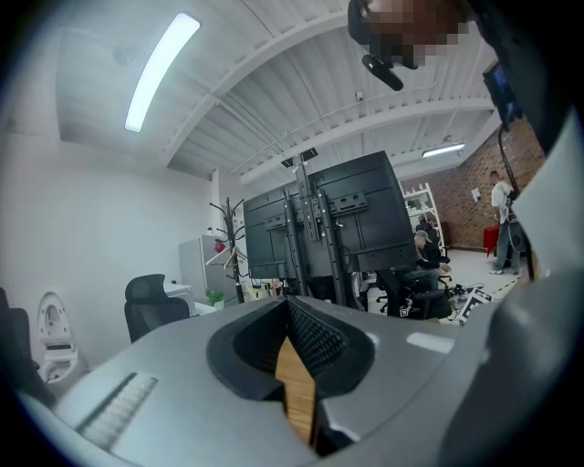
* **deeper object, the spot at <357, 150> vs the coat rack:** The spot at <357, 150>
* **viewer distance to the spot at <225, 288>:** 1.46 m
